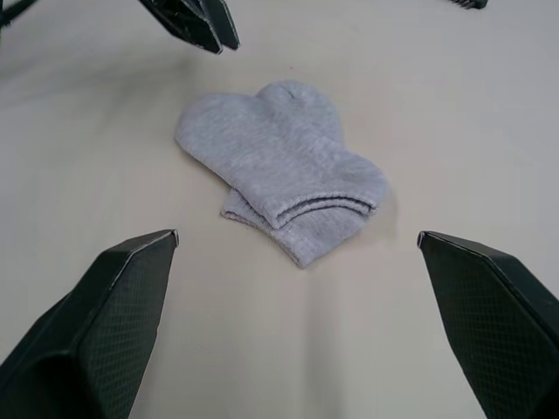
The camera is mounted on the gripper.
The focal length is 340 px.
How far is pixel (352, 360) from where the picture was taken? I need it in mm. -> about 166 mm
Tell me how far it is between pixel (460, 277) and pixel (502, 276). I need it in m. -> about 0.014 m
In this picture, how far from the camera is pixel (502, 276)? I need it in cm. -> about 6.7 cm
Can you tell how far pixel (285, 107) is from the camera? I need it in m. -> about 0.286 m
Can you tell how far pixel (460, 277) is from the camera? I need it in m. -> about 0.081 m
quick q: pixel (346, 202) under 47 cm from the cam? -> yes
